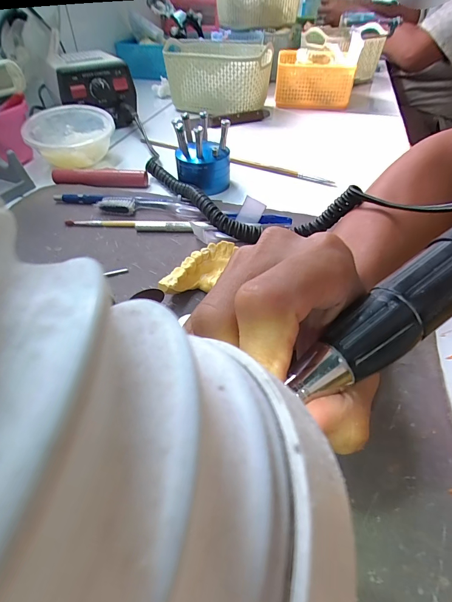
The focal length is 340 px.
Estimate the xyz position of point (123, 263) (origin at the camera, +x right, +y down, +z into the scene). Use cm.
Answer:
(-8.6, -3.2, 27.9)

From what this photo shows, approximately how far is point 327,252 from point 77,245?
0.245 meters

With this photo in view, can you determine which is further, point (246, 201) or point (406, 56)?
point (406, 56)

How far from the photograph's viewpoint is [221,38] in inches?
24.73

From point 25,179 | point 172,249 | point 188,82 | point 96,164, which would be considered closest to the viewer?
point 172,249

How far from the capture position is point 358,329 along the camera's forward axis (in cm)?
12.0

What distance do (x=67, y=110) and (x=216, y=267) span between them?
335 mm

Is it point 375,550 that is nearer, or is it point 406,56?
point 375,550

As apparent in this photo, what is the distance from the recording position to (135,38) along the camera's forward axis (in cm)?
77.2

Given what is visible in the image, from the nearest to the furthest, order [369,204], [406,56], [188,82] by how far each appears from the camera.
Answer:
[369,204]
[188,82]
[406,56]

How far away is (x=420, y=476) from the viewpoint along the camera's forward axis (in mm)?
163

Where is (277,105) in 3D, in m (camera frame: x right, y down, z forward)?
(0.090, -0.342, 0.589)

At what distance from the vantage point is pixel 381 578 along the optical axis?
0.445ft

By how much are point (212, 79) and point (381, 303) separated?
0.522m

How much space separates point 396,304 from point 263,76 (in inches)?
21.21

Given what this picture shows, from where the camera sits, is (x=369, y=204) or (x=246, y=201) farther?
(x=246, y=201)

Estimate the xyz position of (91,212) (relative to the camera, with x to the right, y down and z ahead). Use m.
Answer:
(-0.134, -0.089, 0.335)

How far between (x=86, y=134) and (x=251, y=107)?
270mm

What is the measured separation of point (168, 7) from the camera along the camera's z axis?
0.626m

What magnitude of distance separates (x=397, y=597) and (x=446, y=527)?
0.038 meters

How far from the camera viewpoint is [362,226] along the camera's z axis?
234 mm

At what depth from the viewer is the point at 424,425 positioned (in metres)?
0.180

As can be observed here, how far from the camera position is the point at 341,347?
0.118 m
